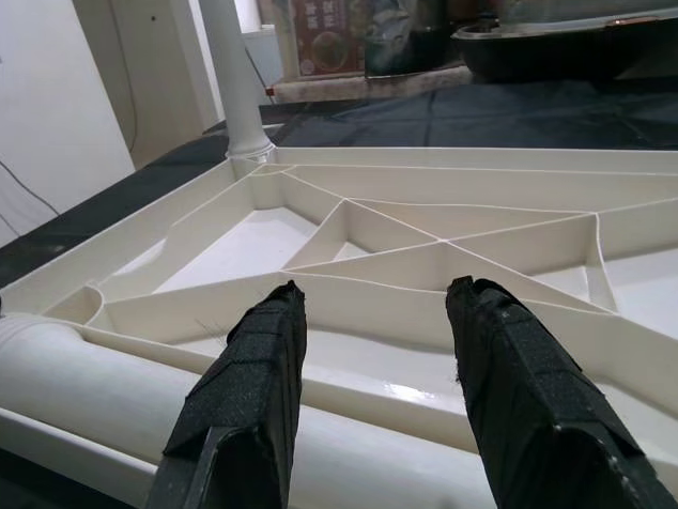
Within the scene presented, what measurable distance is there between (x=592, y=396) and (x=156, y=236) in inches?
13.06

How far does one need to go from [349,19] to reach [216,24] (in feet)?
2.42

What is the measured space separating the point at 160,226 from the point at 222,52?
0.18 meters

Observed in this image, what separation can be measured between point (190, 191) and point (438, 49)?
0.89 metres

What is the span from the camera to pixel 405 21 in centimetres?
101.4

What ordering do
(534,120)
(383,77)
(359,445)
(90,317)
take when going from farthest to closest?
1. (383,77)
2. (534,120)
3. (90,317)
4. (359,445)

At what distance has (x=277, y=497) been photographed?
68 millimetres

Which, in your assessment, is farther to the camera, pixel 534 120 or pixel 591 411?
pixel 534 120

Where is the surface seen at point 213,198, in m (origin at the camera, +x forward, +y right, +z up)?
(0.368, -0.106, 0.047)

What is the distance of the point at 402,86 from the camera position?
1.06m

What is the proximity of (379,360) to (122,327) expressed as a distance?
5.42 inches

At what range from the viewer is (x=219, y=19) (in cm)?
39.0

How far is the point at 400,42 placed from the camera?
1.03 meters

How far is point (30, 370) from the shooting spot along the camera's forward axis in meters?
0.17

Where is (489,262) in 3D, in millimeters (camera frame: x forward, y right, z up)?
(212, 73, -4)

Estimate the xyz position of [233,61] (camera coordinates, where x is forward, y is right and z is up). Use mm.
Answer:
(408, -99, 182)

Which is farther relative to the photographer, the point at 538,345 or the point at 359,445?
the point at 359,445

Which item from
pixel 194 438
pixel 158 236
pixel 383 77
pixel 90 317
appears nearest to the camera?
pixel 194 438

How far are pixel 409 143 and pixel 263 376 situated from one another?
50.8 centimetres

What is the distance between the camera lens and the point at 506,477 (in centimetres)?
7.3

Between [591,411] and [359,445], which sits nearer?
[591,411]

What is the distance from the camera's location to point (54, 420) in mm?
164

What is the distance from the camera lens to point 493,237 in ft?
0.78
